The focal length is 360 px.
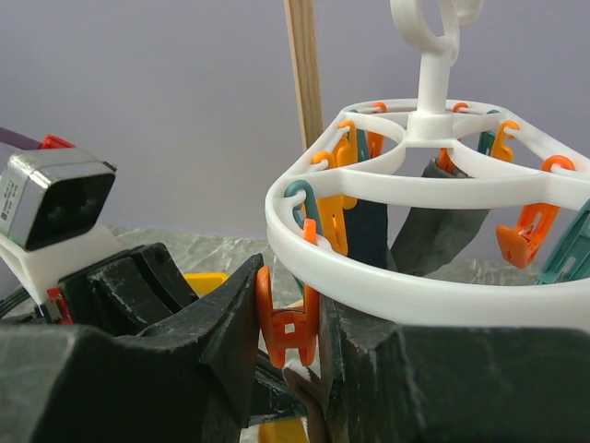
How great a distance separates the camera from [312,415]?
174 millimetres

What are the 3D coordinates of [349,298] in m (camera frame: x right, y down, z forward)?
(0.012, 0.020, 0.094)

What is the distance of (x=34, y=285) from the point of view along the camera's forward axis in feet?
0.533

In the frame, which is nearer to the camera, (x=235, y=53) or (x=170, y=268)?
(x=170, y=268)

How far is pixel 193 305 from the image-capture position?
0.095 m

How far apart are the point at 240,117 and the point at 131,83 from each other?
194mm

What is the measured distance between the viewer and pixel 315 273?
0.329ft

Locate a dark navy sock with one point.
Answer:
[373, 221]

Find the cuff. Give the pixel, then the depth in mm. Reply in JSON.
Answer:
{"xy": [305, 383], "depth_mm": 183}

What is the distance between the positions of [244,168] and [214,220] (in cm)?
17.8

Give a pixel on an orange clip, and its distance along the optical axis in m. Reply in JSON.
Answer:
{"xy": [291, 323], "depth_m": 0.129}

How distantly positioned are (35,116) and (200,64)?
0.403m

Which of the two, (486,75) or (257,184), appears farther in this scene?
(257,184)

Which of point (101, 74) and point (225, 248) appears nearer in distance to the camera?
point (101, 74)

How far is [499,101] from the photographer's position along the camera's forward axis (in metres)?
0.497

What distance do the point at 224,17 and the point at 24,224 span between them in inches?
17.49

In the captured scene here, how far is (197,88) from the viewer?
585 millimetres

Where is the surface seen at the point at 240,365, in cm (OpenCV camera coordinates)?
(-1.6, 3.8, 9.5)

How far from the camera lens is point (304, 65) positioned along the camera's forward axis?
1.205 ft

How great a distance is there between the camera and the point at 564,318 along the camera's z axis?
0.267 ft
